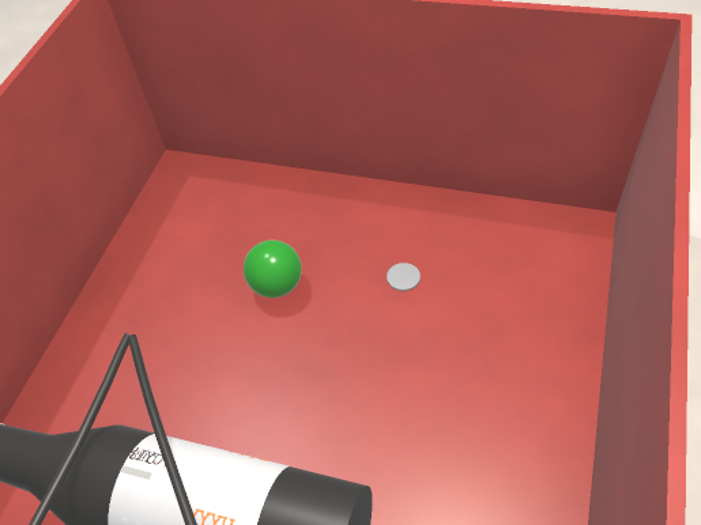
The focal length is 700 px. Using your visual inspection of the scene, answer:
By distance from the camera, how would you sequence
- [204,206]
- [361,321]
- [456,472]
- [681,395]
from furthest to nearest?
[204,206]
[361,321]
[456,472]
[681,395]

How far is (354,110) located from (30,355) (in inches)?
11.80

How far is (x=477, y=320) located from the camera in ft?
1.645

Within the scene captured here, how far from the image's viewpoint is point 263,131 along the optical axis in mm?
586

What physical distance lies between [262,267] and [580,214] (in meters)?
0.250

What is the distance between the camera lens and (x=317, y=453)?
449mm

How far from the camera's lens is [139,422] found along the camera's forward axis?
1.548 feet

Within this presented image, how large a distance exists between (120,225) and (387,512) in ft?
1.069

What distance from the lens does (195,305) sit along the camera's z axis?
529mm

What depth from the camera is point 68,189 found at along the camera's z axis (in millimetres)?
511

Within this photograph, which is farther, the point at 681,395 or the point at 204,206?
the point at 204,206

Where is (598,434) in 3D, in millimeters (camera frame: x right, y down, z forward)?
(152, 106, 434)

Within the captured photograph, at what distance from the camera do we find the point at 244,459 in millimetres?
343

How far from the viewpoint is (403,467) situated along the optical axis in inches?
17.28

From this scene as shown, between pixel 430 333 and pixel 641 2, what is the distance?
0.445 metres

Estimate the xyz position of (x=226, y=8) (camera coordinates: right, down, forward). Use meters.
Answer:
(-0.087, -0.179, 0.499)
